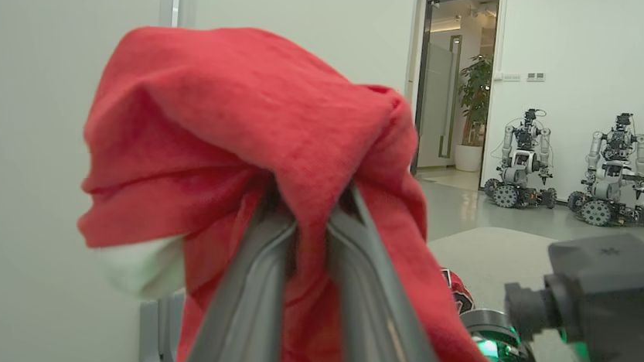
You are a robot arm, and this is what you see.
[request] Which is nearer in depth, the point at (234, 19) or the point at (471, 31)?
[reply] The point at (234, 19).
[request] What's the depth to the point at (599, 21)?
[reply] 3.47 m.
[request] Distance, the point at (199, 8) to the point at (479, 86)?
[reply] 4.35 m.
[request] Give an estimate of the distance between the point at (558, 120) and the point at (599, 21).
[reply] 0.97 m.
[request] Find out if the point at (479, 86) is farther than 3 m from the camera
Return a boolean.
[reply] True
